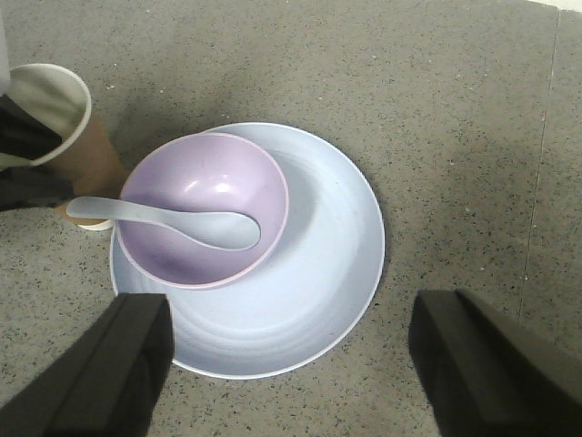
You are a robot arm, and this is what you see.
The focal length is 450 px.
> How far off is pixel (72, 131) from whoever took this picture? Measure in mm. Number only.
358
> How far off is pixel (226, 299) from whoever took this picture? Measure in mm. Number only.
371
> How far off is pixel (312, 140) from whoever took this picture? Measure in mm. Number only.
416
